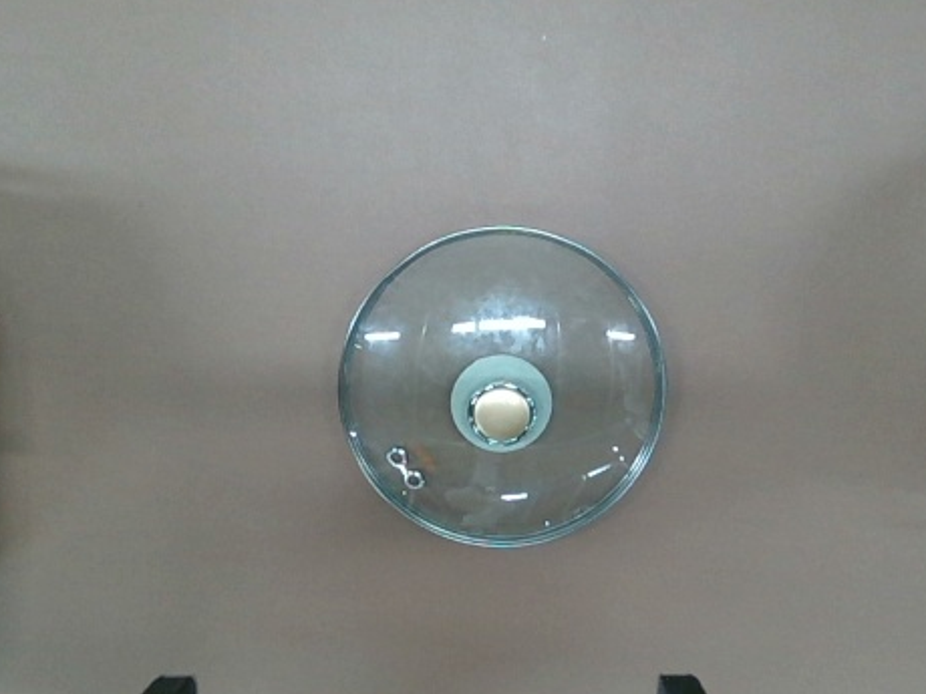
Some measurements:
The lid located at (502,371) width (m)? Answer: 0.236 m
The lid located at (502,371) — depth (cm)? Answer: 53.6 cm
